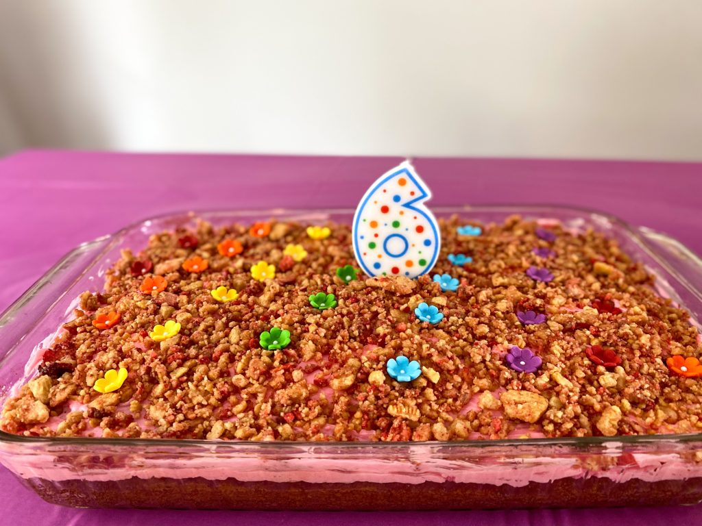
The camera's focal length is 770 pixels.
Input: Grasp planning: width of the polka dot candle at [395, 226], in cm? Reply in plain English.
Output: Looks like 5.1 centimetres.
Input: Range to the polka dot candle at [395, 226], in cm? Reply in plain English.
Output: About 46.5 centimetres.
